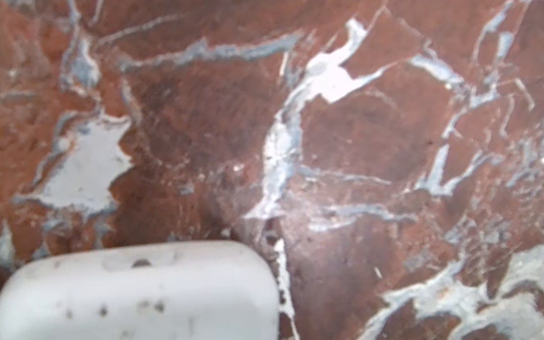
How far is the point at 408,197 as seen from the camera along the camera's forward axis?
11.2cm

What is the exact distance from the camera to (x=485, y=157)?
0.387 feet

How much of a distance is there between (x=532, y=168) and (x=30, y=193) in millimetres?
116

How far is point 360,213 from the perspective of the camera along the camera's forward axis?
0.11 meters

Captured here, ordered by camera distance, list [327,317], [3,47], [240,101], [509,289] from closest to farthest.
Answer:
[3,47] < [240,101] < [327,317] < [509,289]

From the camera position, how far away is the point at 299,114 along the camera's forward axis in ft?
0.31

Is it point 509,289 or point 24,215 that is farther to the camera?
point 509,289

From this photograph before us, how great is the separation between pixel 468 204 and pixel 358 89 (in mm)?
42

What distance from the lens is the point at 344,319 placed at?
0.379ft

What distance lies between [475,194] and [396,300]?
3.0cm

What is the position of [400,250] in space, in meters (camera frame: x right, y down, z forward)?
(0.029, 0.018, 0.116)

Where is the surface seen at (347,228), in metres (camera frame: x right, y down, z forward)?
(0.016, 0.013, 0.108)

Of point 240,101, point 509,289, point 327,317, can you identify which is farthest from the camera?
point 509,289

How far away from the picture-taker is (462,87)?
0.359ft

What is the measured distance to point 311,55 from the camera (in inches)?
3.65

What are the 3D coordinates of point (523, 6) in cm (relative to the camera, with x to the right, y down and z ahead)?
(5.1, -3.2, 11.0)

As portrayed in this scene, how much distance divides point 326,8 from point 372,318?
7.1 centimetres

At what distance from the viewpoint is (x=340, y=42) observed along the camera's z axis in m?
0.10

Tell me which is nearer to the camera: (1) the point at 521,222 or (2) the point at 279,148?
(2) the point at 279,148

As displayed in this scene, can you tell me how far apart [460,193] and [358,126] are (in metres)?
0.03

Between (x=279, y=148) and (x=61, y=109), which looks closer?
(x=61, y=109)

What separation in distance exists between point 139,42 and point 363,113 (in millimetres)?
49

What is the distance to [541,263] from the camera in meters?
0.14
